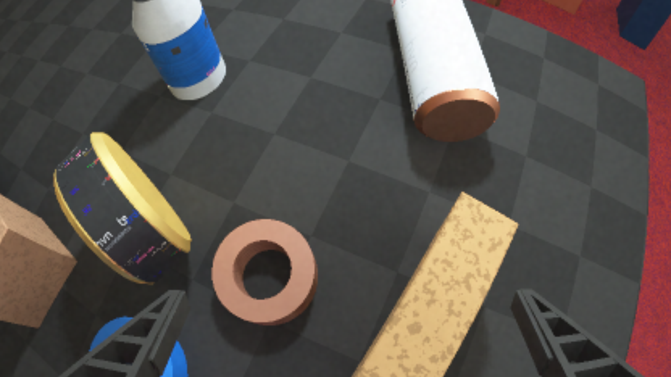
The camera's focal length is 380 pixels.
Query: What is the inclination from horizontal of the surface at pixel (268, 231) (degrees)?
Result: Approximately 1 degree.
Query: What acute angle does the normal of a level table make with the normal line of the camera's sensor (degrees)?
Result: Approximately 25 degrees.
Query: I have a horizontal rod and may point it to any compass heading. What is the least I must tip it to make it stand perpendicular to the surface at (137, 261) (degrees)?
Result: Approximately 17 degrees.
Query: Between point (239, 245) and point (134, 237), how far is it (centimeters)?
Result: Approximately 6 centimeters.
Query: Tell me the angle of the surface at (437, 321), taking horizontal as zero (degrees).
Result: Approximately 0 degrees.
